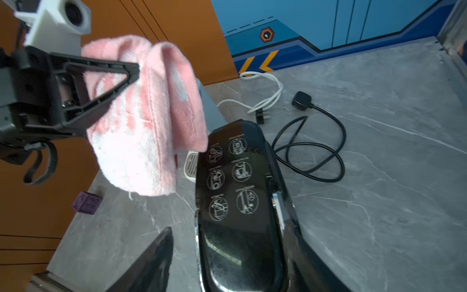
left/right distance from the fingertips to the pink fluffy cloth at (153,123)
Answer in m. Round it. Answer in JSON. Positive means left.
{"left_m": 0.06}
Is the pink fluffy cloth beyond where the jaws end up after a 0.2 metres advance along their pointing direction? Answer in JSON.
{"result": false}
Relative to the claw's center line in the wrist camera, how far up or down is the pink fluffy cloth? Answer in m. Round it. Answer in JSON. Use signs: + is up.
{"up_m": 0.04}
